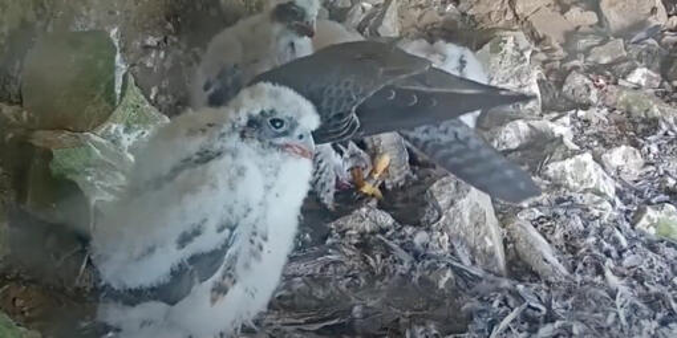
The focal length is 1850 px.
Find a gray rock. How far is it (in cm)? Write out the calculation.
Location: (466, 224)
Opposite edges: (437, 182), (502, 273)
Size in the image = √((502 - 437)² + (273 - 182)²) = 112 px
Physical size ≈ 12.0 cm
Depth = focal length × physical size / size in the image = 1850 × 12.0 / 112 = 198.2 cm
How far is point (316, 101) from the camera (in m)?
1.787
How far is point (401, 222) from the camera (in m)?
1.989
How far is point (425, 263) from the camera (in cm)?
195.4
